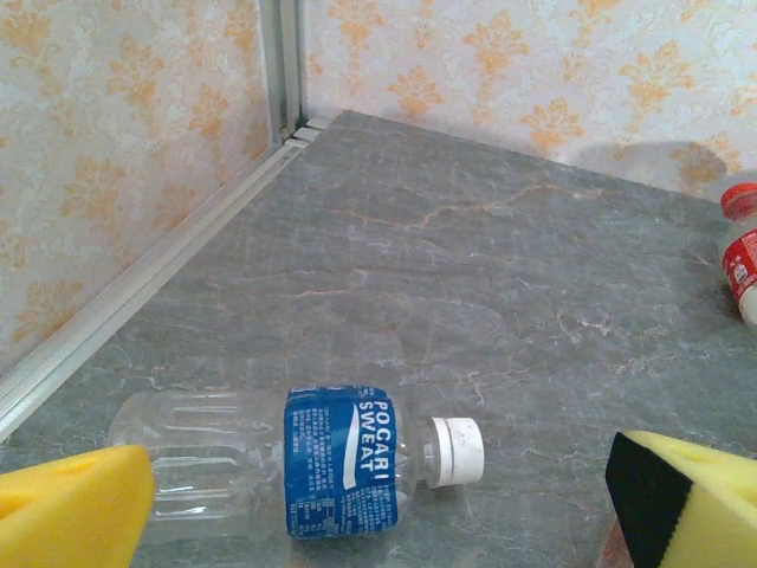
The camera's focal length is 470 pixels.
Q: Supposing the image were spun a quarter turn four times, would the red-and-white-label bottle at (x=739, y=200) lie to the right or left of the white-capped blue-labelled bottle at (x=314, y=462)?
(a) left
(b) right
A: b
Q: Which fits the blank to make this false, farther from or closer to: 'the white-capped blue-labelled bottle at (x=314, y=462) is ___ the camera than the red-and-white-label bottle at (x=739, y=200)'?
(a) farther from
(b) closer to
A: a
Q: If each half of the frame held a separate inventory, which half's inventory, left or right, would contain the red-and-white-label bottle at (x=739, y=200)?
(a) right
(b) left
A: a
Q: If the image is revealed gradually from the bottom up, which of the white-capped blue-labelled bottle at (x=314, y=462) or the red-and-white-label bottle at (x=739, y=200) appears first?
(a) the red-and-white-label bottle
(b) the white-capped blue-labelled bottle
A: b
